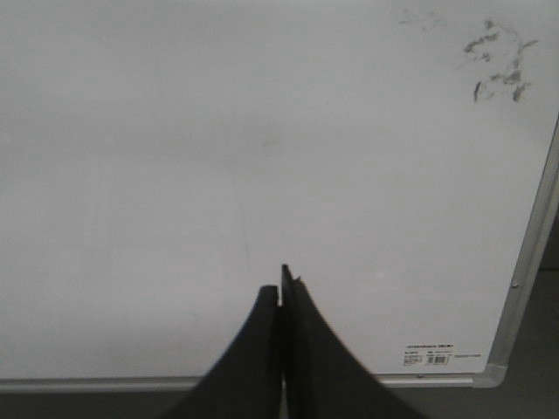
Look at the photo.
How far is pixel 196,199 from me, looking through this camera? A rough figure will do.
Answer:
35 cm.
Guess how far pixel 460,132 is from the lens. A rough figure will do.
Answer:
33 cm.
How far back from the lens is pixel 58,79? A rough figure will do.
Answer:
30 cm.
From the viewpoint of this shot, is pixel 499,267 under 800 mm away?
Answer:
Yes.
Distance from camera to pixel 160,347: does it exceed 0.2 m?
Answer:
Yes.
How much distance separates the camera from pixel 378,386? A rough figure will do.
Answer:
7 cm.
